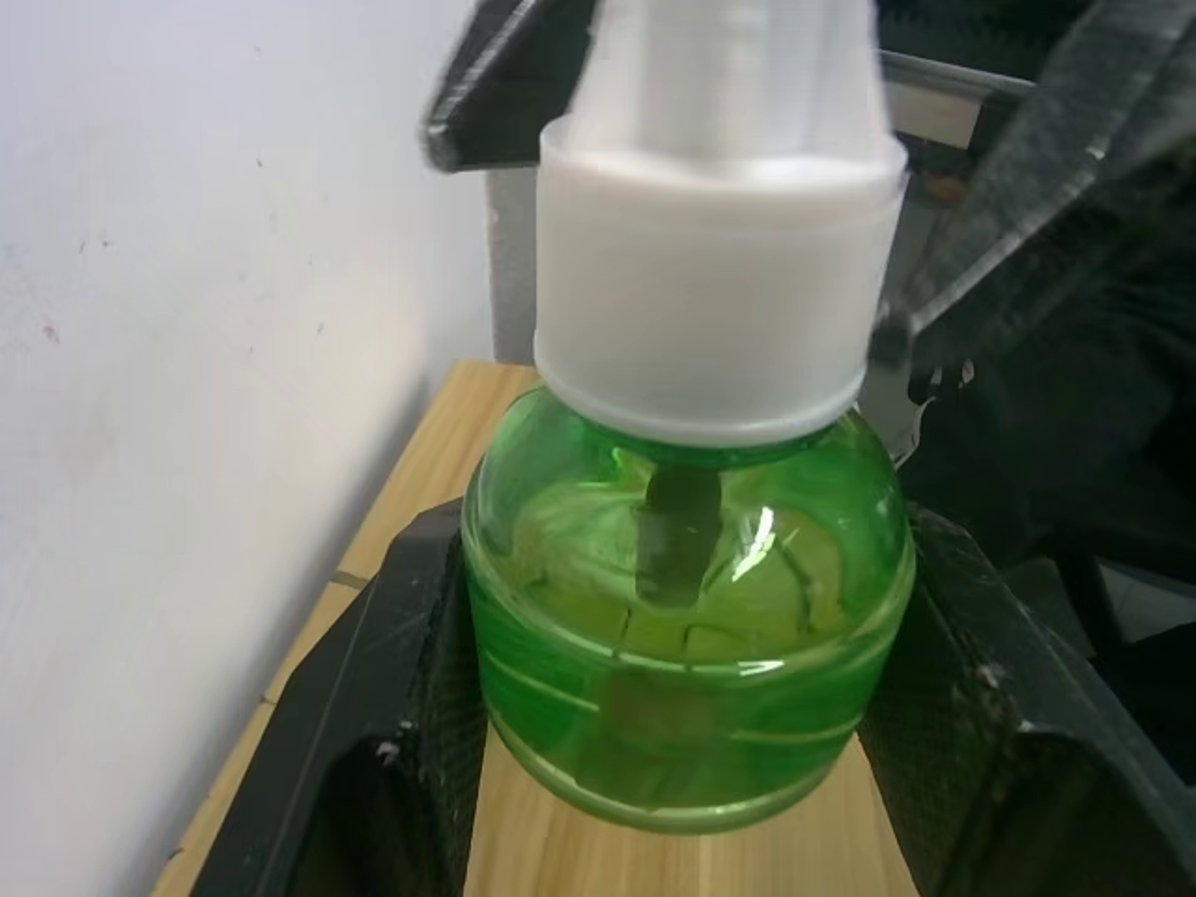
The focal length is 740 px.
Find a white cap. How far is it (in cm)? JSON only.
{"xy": [724, 163], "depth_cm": 5.0}
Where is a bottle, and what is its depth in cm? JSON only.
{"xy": [703, 204], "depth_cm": 5.0}
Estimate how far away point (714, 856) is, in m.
0.28
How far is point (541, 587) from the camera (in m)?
0.06
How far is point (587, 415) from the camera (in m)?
0.06
